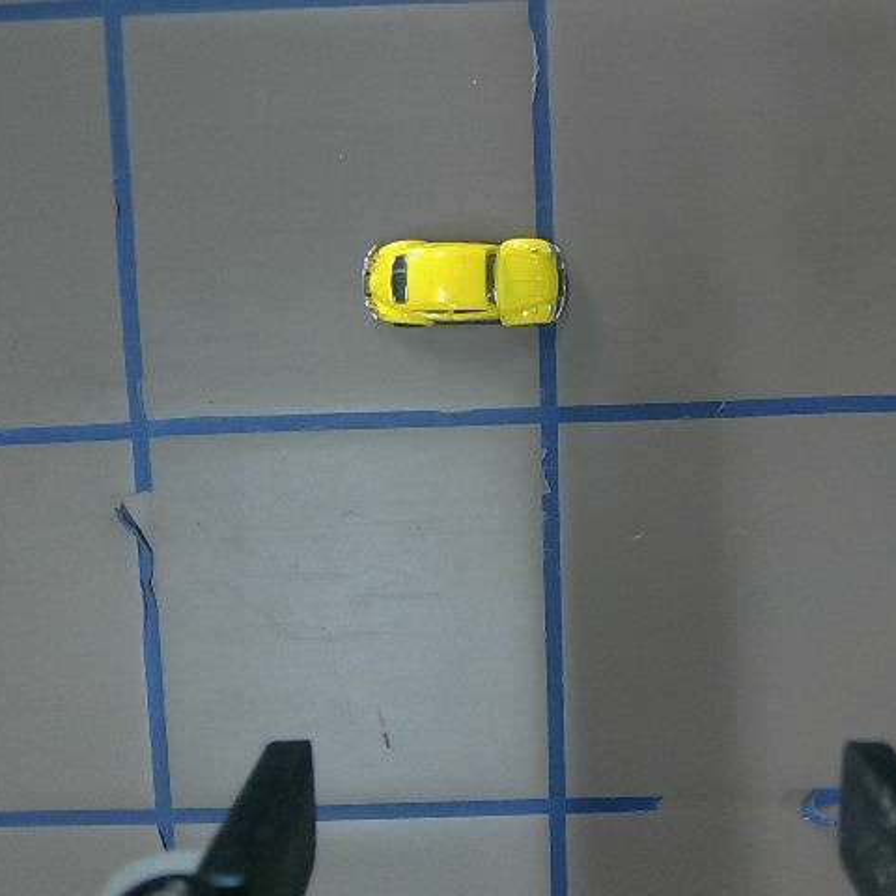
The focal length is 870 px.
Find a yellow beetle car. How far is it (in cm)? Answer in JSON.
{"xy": [417, 284], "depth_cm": 46.6}
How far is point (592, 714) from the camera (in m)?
0.53
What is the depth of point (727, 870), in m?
0.53
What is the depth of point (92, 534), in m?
0.52
